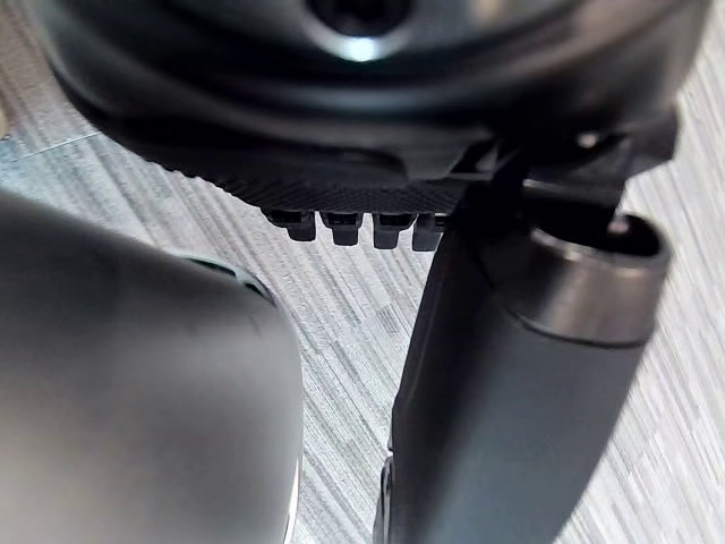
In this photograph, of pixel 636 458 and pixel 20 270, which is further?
pixel 636 458

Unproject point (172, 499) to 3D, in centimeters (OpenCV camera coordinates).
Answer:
(-4.6, 4.7, 7.6)

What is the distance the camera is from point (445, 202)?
0.207ft

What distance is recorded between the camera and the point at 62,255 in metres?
0.076

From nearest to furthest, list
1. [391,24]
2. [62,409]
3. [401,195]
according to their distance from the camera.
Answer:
[391,24], [401,195], [62,409]

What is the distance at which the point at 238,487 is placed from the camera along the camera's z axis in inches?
3.70

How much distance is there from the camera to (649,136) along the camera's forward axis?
4.5cm

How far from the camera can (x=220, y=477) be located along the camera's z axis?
0.291ft

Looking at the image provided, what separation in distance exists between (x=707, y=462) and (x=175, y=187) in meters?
1.686

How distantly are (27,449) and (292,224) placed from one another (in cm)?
8.5

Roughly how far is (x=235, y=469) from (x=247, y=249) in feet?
1.723

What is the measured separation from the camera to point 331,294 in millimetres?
632

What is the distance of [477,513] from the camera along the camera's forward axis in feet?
0.176

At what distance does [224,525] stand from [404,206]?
0.299 feet

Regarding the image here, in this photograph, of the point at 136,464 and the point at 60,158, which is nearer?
the point at 136,464

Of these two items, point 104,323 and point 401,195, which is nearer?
point 401,195

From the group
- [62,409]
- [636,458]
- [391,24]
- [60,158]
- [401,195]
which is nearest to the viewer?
[391,24]

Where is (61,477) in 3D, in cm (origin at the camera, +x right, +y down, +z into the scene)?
(-7.3, 4.4, 7.7)

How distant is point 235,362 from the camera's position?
0.410ft

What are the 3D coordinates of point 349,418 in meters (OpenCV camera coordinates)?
(-0.052, 0.243, 0.637)

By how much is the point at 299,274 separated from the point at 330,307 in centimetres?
8.3

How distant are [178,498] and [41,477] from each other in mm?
30

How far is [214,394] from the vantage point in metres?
0.099
